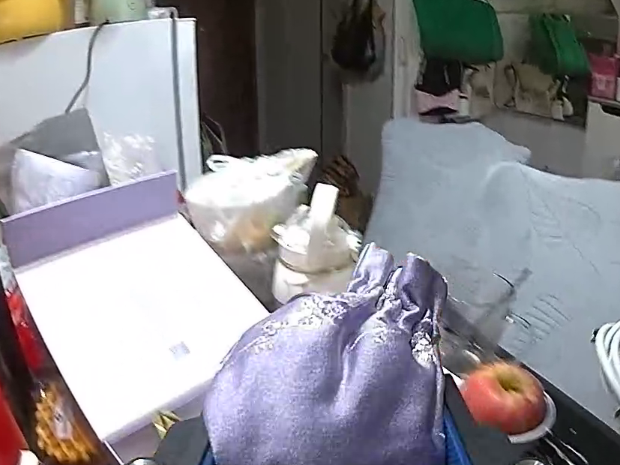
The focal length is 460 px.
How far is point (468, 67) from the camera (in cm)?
197.2
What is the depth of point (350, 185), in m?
2.658
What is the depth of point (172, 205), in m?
0.543
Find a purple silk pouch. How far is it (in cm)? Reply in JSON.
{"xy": [323, 409], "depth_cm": 8.8}
